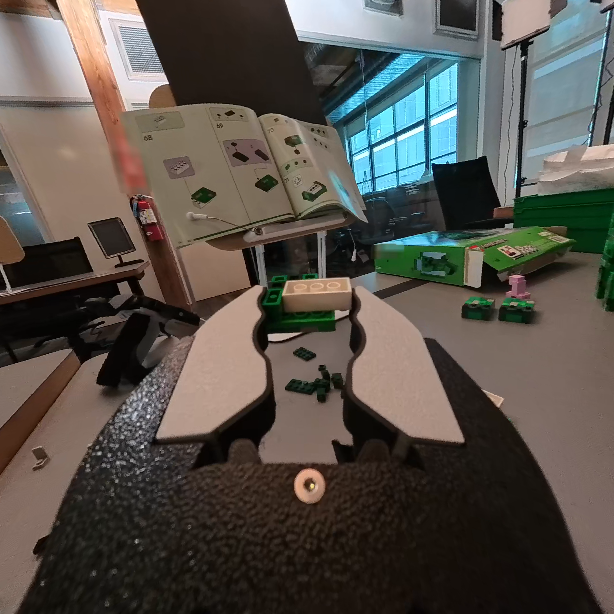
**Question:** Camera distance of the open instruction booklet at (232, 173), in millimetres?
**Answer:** About 362 mm.

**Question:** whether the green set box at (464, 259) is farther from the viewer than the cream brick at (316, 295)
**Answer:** Yes.

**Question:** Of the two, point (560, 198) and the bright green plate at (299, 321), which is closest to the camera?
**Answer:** The bright green plate at (299, 321) is in front.

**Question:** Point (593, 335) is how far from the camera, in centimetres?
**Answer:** 28.0 cm from the camera.

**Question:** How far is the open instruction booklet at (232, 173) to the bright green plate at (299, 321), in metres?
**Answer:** It's about 0.328 m.

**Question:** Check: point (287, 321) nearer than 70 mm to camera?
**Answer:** No.

